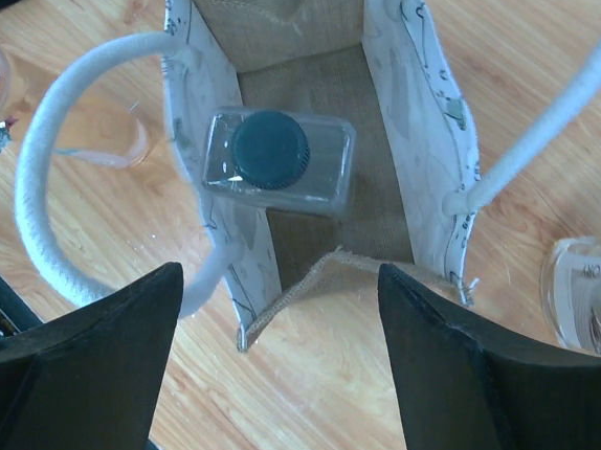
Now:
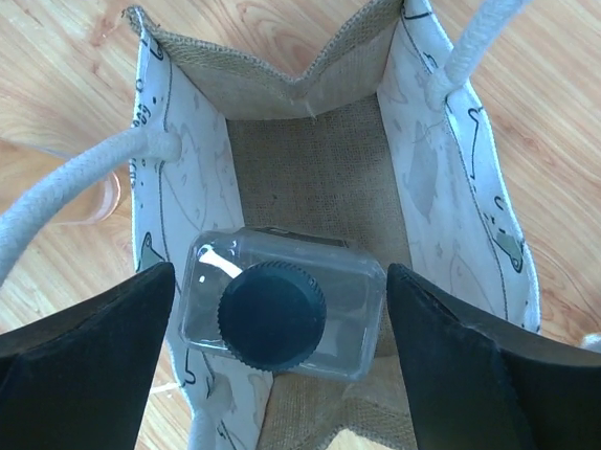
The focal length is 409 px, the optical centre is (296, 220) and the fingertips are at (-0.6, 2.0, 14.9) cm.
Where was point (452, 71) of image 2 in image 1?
out of view
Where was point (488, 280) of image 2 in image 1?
[448, 157]
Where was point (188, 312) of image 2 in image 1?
[207, 164]
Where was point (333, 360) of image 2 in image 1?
[316, 190]
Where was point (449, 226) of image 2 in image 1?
[421, 130]
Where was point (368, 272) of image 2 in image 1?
[342, 126]
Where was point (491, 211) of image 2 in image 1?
[440, 87]
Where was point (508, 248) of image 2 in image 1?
[454, 112]
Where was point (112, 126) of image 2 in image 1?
[142, 88]
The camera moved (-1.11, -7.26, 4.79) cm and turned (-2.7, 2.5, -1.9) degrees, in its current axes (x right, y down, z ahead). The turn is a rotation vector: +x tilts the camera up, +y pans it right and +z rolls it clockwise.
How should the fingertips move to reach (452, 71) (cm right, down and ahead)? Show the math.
Match in image 1: out of view, so can't triangulate
Depth ≈ 14.6 cm
Right of the camera = (x - centre x) · depth / focal length = (452 - 296) · 14.6 / 409 = 5.6 cm
Down from the camera = (y - centre y) · depth / focal length = (71 - 220) · 14.6 / 409 = -5.3 cm
Offset = (right, down, depth) - fingertips = (5.6, -5.3, 14.6) - (-0.6, 2.0, 14.9) = (6.2, -7.3, -0.3) cm
Between the fingers? no
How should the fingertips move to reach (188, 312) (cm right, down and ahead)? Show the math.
Match in image 1: (207, 164)
Lens distortion: small
Corrected for the turn = (207, 164) rotated by (2.7, -2.5, 1.9) degrees = (190, 140)
Disparity in y = 140 - 312 = -172 px
Pixels from centre = 140 - 220 = -80 px
Depth = (focal length · move down - pixels from centre · move ahead) / disparity = (409 · (-7.26) - (-80) · 4.79) / (-172) = (-2969.34 - (-383.2)) / (-172) = -2586.14 / (-172) = 15.0 cm
Right of the camera = (x - centre x) · depth / focal length = (188 - 296) · 15.0 / 409 = -4.0 cm
Down from the camera = (y - centre y) · depth / focal length = (312 - 220) · 15.0 / 409 = 3.4 cm
Offset = (right, down, depth) - fingertips = (-4.0, 3.4, 15.0) - (-0.6, 2.0, 14.9) = (-3.4, 1.4, 0.1) cm
Between the fingers? maybe
